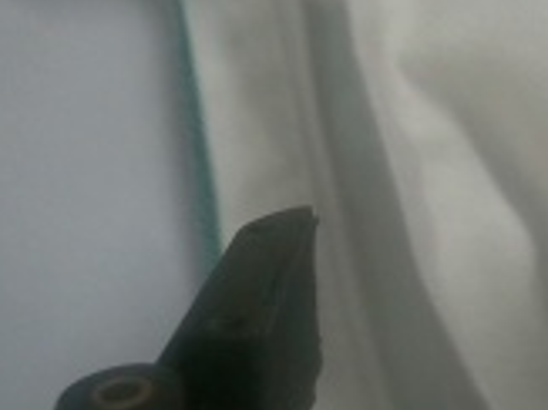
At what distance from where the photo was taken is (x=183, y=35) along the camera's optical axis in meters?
0.186

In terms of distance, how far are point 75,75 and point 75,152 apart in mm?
21

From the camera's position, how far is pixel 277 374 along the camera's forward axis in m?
0.078

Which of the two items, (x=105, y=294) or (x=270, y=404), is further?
(x=105, y=294)

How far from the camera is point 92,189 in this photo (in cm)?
17.4

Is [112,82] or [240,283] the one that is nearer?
[240,283]

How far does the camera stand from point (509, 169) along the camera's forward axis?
0.522ft

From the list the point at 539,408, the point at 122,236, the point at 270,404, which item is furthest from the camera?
the point at 122,236

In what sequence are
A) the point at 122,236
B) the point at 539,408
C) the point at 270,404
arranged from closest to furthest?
the point at 270,404, the point at 539,408, the point at 122,236

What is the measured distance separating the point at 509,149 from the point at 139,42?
0.094 meters

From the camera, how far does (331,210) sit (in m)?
0.168

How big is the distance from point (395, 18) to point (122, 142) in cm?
6.9

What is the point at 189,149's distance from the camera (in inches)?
6.95

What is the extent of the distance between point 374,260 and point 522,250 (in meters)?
0.033

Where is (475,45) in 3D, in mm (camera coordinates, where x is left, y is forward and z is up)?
(-46, 162, 36)

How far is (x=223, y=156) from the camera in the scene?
0.173m

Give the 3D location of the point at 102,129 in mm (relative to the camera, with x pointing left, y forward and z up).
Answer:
(39, 180, 17)

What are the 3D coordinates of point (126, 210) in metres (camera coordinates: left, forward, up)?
(0.032, 0.171, -0.001)

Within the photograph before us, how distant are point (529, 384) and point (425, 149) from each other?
0.184 ft

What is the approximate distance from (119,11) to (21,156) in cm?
4.4

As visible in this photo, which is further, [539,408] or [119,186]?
[119,186]

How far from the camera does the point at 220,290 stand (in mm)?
83

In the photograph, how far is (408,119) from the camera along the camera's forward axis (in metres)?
0.163
